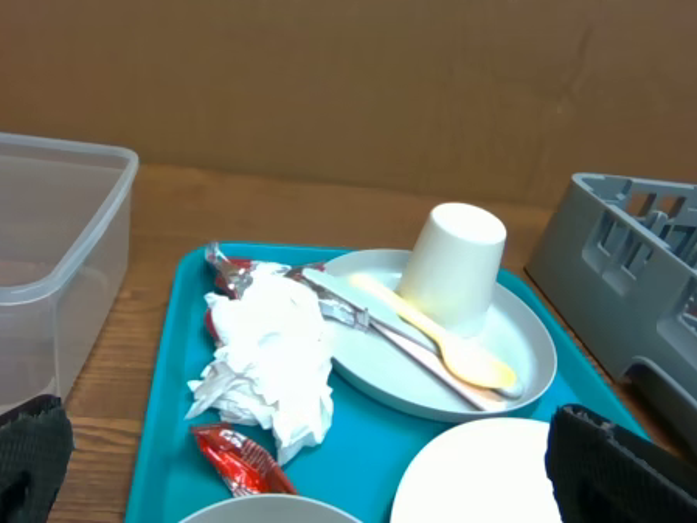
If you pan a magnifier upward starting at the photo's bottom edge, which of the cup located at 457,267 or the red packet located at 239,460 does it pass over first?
The red packet
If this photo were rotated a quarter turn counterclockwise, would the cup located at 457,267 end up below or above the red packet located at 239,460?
Above
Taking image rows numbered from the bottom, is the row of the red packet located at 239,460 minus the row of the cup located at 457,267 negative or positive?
Negative
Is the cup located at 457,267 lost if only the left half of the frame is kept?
Yes
